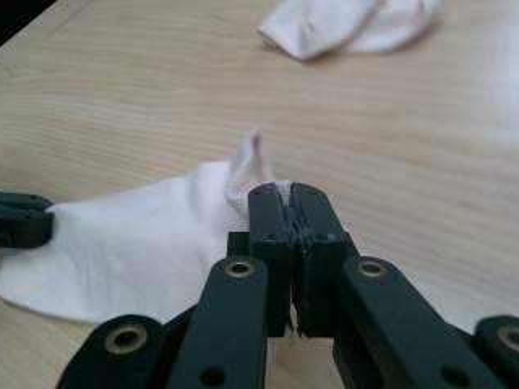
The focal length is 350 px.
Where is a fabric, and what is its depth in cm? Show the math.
Location: (315, 28)
Endpoints: (260, 29), (427, 29)
Apparent span = 427 - 260 = 167 px
Physical span ≈ 10.8 cm
Depth = focal length * physical span / apparent span = 350 * 10.8 / 167 = 22.6 cm
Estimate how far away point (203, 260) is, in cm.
15.5
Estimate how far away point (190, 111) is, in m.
0.238
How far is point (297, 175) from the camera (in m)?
0.181
